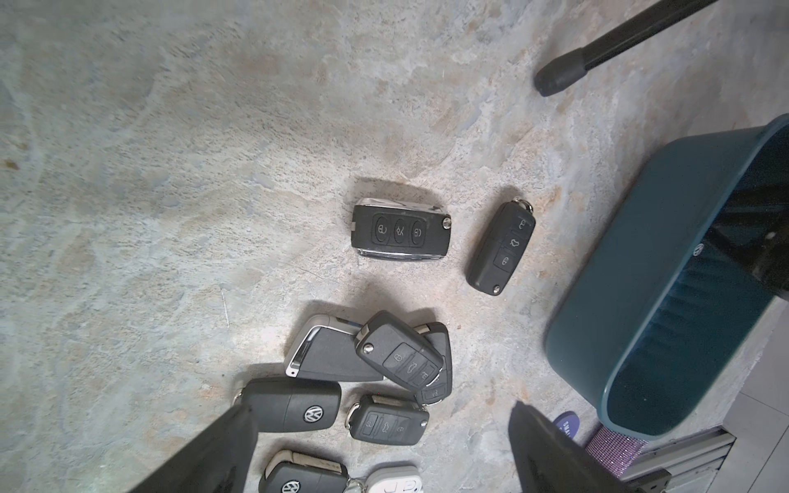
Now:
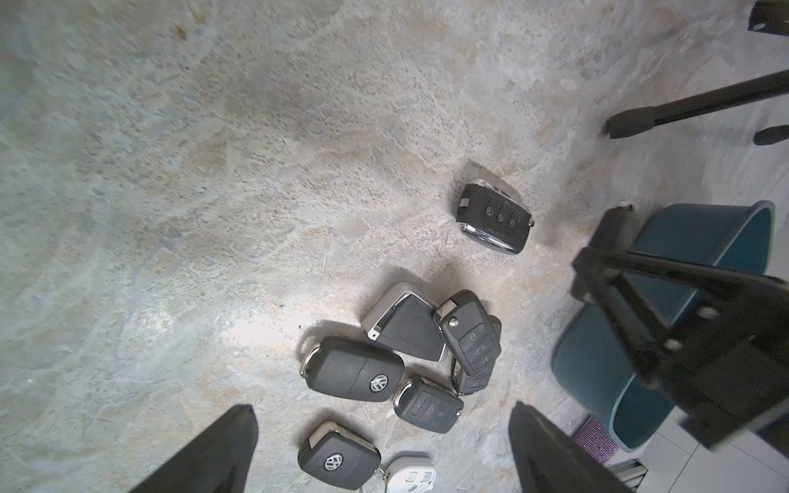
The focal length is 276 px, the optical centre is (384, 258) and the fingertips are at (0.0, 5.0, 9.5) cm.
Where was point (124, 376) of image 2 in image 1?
[77, 444]
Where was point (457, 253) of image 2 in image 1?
[377, 270]
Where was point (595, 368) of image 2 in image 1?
[581, 357]
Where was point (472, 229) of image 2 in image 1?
[369, 252]
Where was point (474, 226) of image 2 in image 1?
[369, 249]
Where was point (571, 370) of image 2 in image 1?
[560, 359]
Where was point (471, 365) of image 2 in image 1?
[409, 382]
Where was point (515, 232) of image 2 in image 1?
[427, 239]
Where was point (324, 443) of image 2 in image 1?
[276, 473]
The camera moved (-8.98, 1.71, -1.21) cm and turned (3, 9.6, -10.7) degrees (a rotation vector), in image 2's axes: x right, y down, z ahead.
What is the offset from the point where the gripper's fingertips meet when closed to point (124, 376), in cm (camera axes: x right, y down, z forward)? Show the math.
Match in image 1: (77, 444)
Lens distortion: small
Without the rotation = (77, 444) rotated by (-3, -9.6, 10.7) degrees = (-113, 435)
Shift in x = -113 - 124 = -237 px
Pixels from centre = -113 - 384 = -497 px
Depth = (focal length × move right - pixels from centre × move ahead) / shift = (276 × (-8.98) - (-497) × (-1.21)) / (-237) = (-2478.48 - 601.37) / (-237) = -3079.85 / (-237) = 13.0 cm
Right of the camera ≈ -12.3 cm
Down from the camera ≈ 5.2 cm
Offset = (right, down, depth) - fingertips = (-12.3, 5.2, 13.0) - (0.0, 5.0, 9.5) = (-12.3, 0.2, 3.5) cm
Would closing now pinch that exact spot? no
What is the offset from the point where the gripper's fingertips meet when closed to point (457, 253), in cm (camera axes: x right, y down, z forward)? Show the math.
Match in image 1: (377, 270)
Lens distortion: small
Without the rotation = (377, 270) rotated by (-3, -9.6, 10.7) degrees = (327, 279)
Shift in x = 327 - 457 = -130 px
Pixels from centre = 327 - 384 = -57 px
Depth = (focal length × move right - pixels from centre × move ahead) / shift = (276 × (-8.98) - (-57) × (-1.21)) / (-130) = (-2478.48 - 68.97) / (-130) = -2547.45 / (-130) = 19.6 cm
Right of the camera = (x - centre x) × depth / focal length = (457 - 384) × 19.6 / 276 = 5.2 cm
Down from the camera = (y - centre y) × depth / focal length = (253 - 258) × 19.6 / 276 = -0.4 cm
Offset = (right, down, depth) - fingertips = (5.2, -0.4, 19.6) - (0.0, 5.0, 9.5) = (5.2, -5.4, 10.1) cm
Would closing now pinch that exact spot? no
